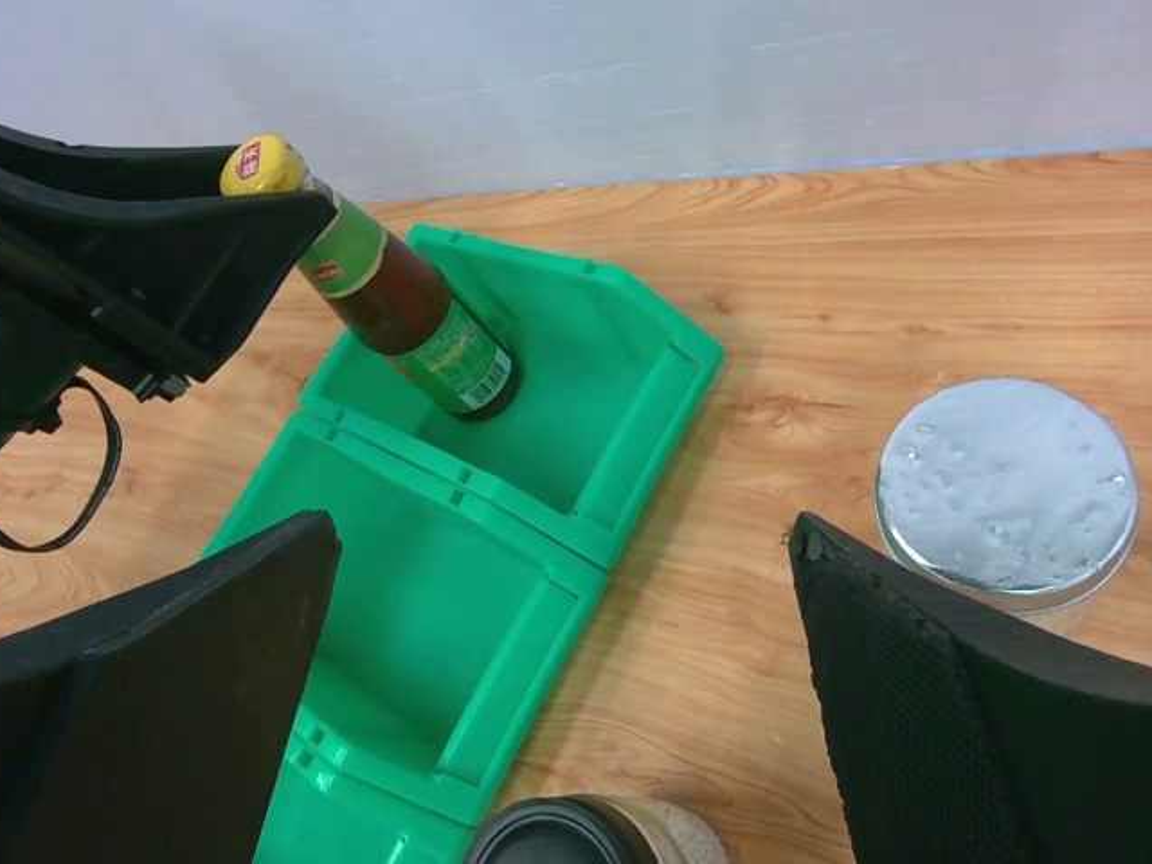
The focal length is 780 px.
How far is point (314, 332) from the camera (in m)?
0.548
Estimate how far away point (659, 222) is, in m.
0.461
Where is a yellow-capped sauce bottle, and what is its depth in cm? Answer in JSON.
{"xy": [387, 292], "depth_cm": 35.3}
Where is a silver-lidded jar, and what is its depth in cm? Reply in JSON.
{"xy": [1008, 481], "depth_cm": 18.5}
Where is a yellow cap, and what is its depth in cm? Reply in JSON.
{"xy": [265, 166], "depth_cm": 29.5}
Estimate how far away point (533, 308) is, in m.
0.429
